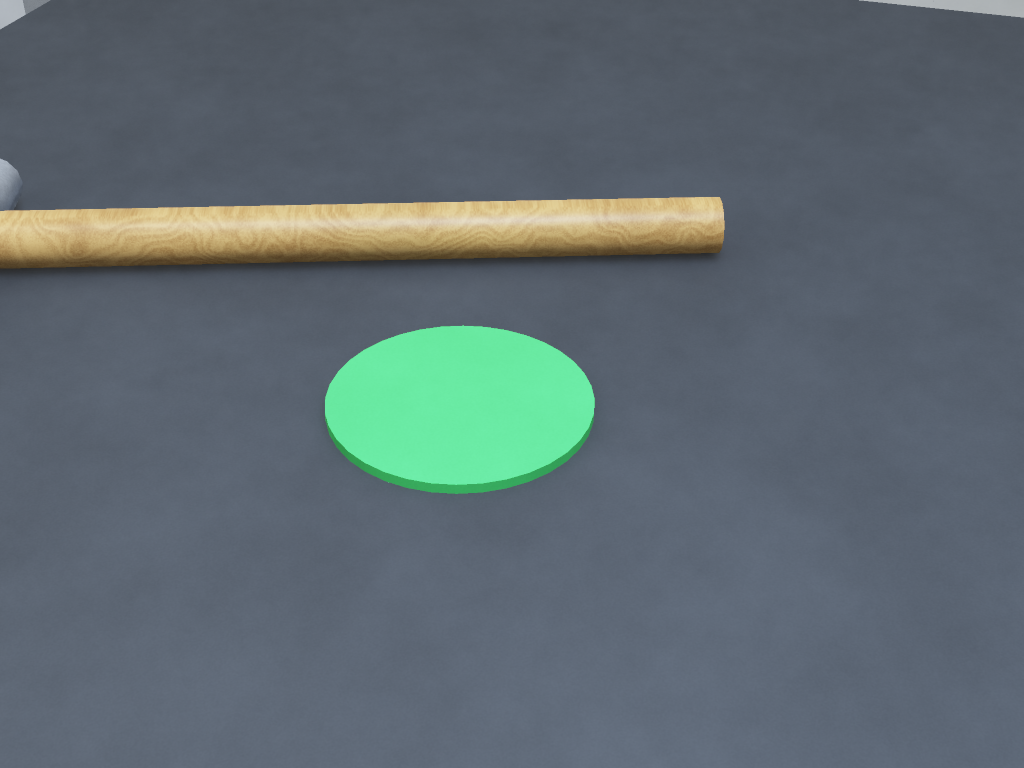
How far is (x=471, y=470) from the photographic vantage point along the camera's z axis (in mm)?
454

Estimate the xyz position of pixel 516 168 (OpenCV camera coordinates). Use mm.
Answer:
(2, -107, 655)

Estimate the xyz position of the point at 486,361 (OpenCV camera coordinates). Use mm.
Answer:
(-10, -9, 509)

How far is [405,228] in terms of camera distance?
562 mm

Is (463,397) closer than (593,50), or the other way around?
(463,397)

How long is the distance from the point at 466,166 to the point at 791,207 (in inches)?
6.31

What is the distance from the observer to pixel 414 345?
0.518m

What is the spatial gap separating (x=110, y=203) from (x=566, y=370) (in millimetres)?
253

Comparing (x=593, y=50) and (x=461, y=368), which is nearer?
(x=461, y=368)

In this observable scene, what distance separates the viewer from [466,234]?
1.850 feet

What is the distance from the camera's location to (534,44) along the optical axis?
0.793 m

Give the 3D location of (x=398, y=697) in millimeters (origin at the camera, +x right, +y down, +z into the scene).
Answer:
(-32, 90, 377)

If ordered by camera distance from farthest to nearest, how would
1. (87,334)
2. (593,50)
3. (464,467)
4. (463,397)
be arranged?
(593,50)
(87,334)
(463,397)
(464,467)

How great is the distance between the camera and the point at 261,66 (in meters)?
0.760

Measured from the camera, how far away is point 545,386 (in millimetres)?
496

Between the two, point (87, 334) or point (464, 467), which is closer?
point (464, 467)

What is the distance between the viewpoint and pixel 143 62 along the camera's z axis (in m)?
0.763

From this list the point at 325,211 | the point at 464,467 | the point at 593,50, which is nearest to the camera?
the point at 464,467

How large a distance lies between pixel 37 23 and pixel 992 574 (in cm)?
65.7

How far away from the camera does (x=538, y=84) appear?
0.743 meters

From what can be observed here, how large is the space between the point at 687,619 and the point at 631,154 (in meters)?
0.327

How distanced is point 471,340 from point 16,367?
176 mm

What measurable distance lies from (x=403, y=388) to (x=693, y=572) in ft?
0.446
